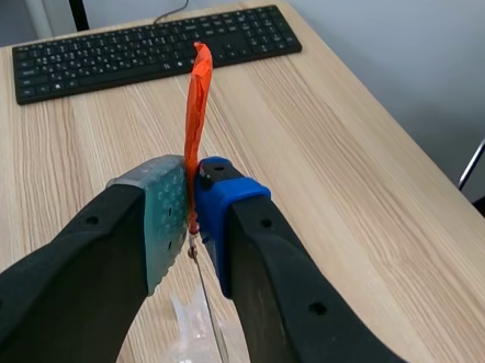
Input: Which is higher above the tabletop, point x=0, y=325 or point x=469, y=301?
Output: Point x=0, y=325.
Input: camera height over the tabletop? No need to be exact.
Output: 40 cm.
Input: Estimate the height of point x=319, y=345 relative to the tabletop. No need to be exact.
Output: 34 cm.
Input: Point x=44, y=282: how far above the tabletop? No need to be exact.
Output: 34 cm.
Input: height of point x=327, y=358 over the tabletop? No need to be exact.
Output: 34 cm.
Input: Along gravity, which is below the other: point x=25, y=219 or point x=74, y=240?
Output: Point x=25, y=219.
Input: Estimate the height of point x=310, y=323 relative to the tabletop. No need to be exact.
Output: 34 cm.
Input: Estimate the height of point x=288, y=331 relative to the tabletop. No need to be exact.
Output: 34 cm.
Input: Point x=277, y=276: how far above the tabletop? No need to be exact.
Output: 33 cm.
